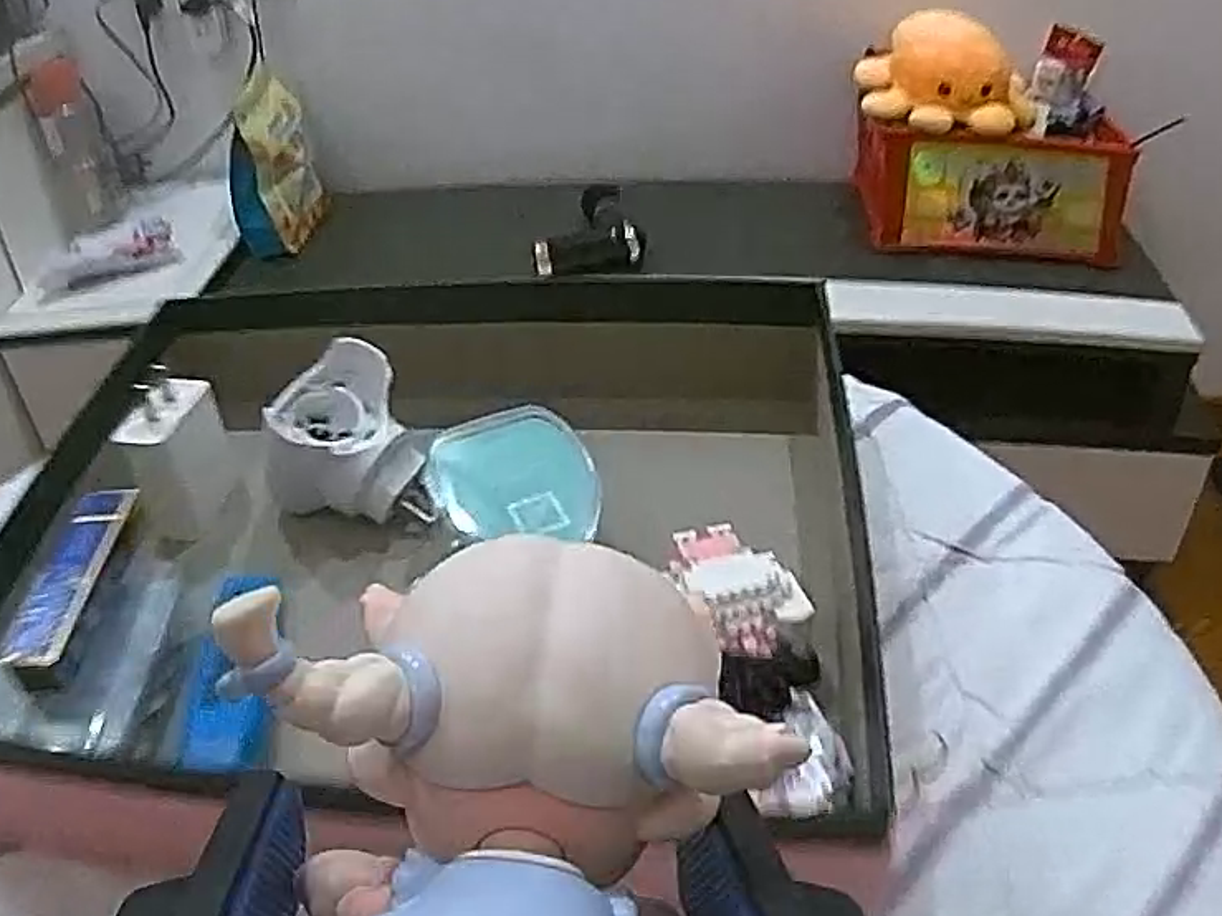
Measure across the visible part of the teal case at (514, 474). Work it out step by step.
True size ~ 5.9 cm
Edges: (417, 481), (595, 470)
Size in pixels = sqrt((595 - 417)**2 + (481 - 470)**2) = 178 px
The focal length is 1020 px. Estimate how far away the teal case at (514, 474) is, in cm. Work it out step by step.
Depth = focal length * true size / size in pixels = 1020 * 5.9 / 178 = 33.8 cm
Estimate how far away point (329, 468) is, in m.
0.356
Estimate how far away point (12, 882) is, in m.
0.285
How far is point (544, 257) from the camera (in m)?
1.124
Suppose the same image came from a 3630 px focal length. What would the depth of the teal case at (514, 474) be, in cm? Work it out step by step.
Depth = focal length * true size / size in pixels = 3630 * 5.9 / 178 = 120.3 cm
